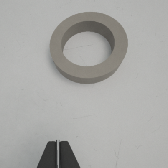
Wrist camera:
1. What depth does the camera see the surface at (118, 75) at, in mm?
Estimated at 215mm.
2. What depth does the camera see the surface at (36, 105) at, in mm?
Somewhere near 198mm.
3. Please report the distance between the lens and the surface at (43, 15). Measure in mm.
It's about 253mm away.
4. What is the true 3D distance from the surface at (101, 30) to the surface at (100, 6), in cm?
Around 6.1cm, point to point.
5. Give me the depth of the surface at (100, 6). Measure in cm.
About 25.8cm from the camera.
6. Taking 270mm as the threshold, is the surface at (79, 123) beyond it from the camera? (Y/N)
N
